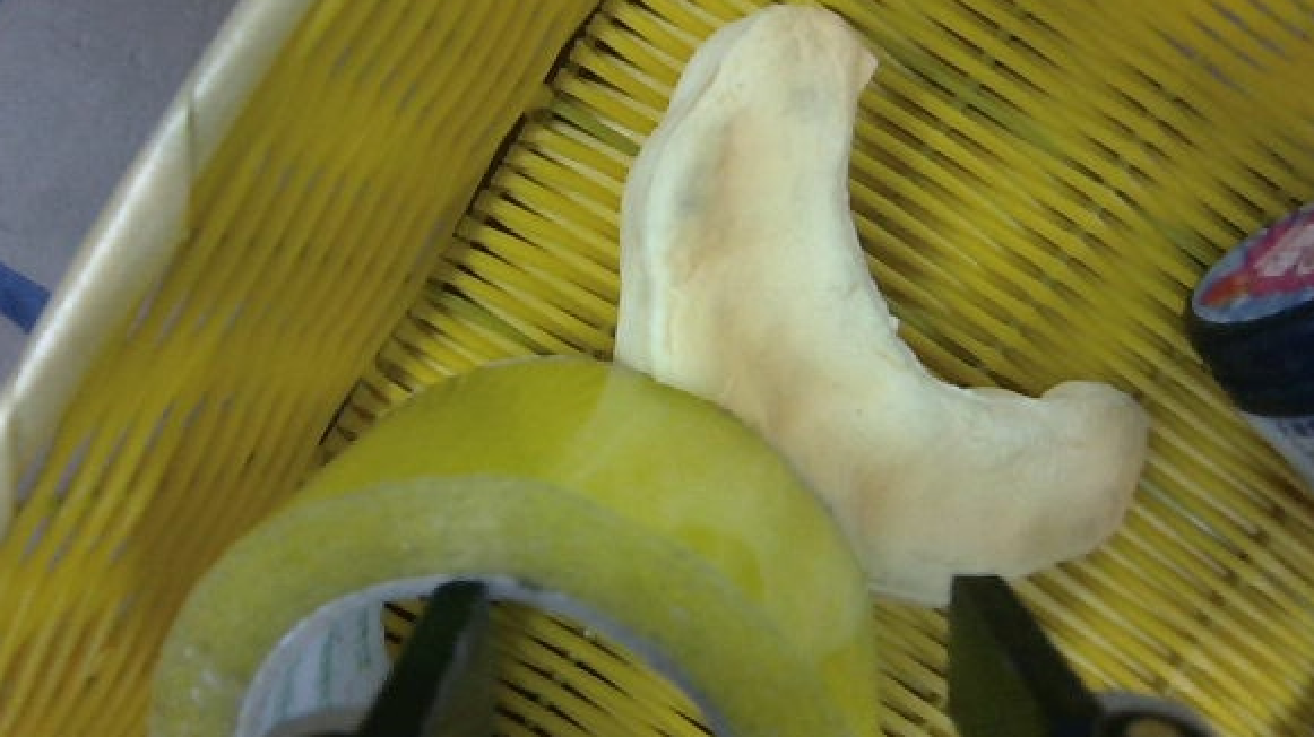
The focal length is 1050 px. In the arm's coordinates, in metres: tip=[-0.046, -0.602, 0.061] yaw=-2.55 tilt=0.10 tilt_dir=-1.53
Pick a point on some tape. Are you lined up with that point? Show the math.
Tape: pixel (616, 505)
Spot straight below the gripper: (716, 627)
Offset right in the image ~ -0.015 m
Offset up in the image ~ 0.024 m
Image right, in the arm's axes = (cos(yaw), sin(yaw)) = (cos(-2.55), sin(-2.55)) = (-0.830, -0.558)
Image up, in the arm's axes = (-sin(yaw), cos(yaw)) = (0.558, -0.830)
Move = offset right * image right + offset up * image up = -0.015 * (-0.830, -0.558) + 0.024 * (0.558, -0.830) = (0.026, -0.012) m
Target = tip + move = (-0.046, -0.602) + (0.026, -0.012) = (-0.020, -0.614) m
Length of the move = sqrt(0.026**2 + (-0.012)**2) = 0.029 m
Lined up (within 0.02 m)? 0.029 >= 0.02, so no
